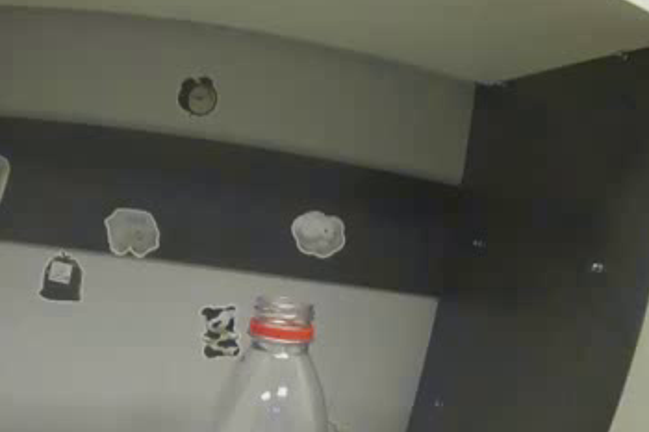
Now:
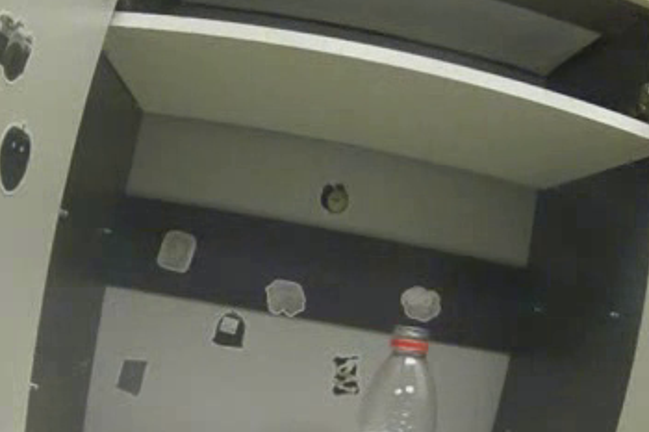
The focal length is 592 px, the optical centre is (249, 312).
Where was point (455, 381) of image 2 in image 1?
[364, 338]
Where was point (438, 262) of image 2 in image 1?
[341, 178]
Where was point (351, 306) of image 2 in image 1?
[222, 242]
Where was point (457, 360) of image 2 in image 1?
[366, 309]
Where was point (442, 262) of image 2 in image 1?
[346, 178]
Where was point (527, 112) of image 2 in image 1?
out of view
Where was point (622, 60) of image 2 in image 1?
out of view
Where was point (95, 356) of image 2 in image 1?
out of view
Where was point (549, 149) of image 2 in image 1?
[504, 29]
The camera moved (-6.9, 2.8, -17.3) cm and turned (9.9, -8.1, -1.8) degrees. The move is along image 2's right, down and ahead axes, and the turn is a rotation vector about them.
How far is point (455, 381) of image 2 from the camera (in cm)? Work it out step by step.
In image 1: (364, 338)
Lens distortion: too large to triangulate
Depth ≈ 68.4 cm
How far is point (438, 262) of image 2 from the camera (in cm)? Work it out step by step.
In image 1: (341, 178)
Lens distortion: too large to triangulate
Depth ≈ 68.0 cm
